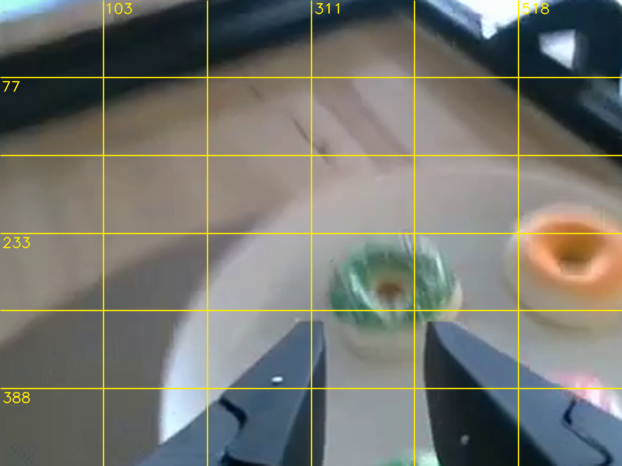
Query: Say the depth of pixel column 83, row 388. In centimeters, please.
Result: Roughly 23.5 cm.
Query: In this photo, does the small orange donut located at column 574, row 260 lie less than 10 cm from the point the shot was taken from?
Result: Nope.
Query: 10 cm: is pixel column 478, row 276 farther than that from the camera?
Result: Yep.
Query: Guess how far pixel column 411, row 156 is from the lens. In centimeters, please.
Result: Roughly 31.0 cm.
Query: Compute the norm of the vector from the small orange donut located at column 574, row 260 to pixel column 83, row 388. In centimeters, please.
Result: Roughly 18.6 cm.
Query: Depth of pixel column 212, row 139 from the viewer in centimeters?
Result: Roughly 34.6 cm.
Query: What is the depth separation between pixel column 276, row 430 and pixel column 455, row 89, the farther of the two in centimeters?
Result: Roughly 28.3 cm.
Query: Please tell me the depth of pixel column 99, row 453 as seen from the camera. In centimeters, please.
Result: Roughly 21.4 cm.
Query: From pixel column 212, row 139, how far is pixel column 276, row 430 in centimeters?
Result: Roughly 29.3 cm.
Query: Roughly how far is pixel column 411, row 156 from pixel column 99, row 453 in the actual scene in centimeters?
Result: Roughly 19.3 cm.
